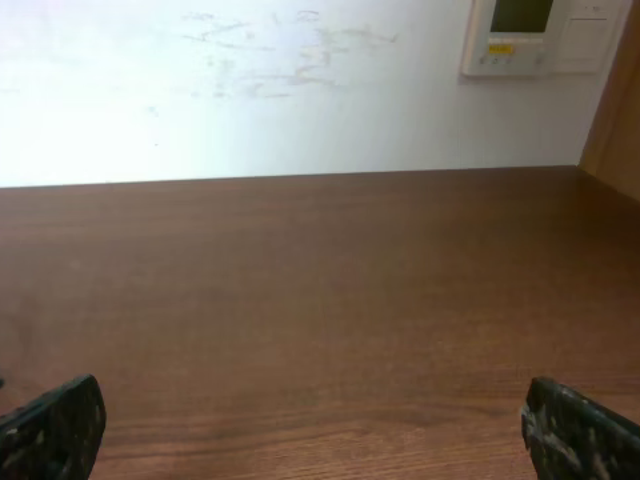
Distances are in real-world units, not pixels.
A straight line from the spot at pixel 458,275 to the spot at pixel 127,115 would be 17.8 in long.
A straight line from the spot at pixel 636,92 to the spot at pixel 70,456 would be 31.3 in long.
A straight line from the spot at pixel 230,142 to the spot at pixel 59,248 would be 10.1 in long.
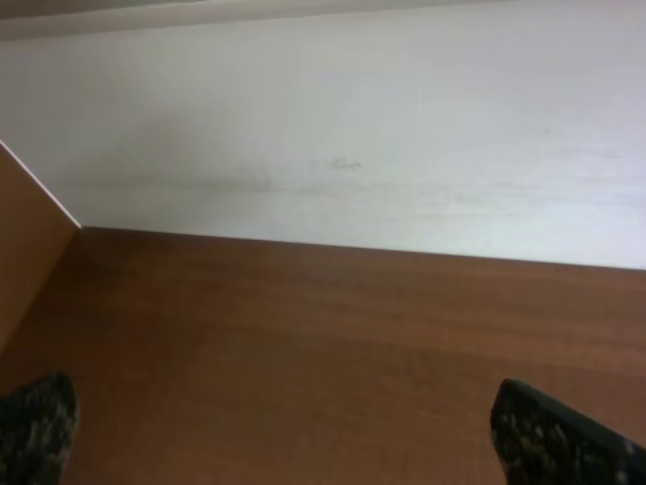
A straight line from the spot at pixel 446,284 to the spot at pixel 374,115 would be 10.7 in long.
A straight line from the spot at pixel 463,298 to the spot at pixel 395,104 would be 11.4 in long.
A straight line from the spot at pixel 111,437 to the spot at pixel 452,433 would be 16.9 in long.
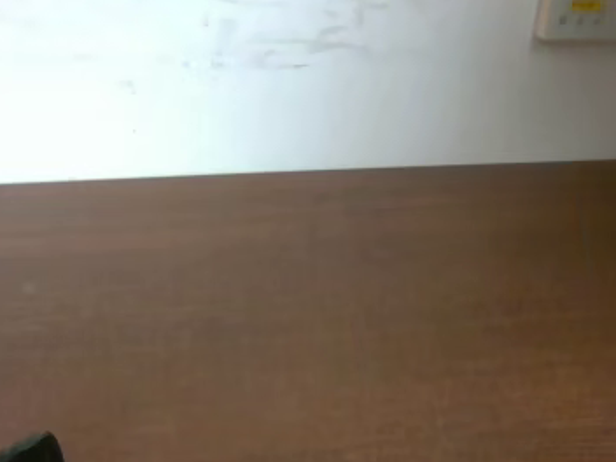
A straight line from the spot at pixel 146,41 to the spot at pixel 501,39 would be 14.4 in long.
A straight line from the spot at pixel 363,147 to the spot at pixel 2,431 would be 17.6 in long.
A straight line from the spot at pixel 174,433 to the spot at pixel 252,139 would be 14.7 in long.
